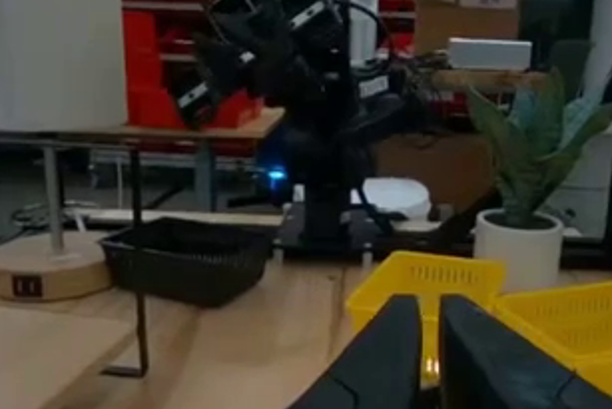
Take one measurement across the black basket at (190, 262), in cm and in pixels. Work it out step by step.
Actual size ≈ 16.6 cm
Edges: (105, 250), (263, 273)
Size in pixels = √((263 − 105)² + (273 − 250)²) = 160 px
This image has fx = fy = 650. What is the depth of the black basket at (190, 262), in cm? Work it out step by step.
Distance from the camera = focal length × actual size / size in pixels = 650 × 16.6 / 160 = 67.4 cm
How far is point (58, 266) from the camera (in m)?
0.648
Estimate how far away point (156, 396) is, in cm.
48.9
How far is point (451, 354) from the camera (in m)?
0.092
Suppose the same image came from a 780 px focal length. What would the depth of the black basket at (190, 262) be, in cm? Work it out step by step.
Distance from the camera = focal length × actual size / size in pixels = 780 × 16.6 / 160 = 80.9 cm
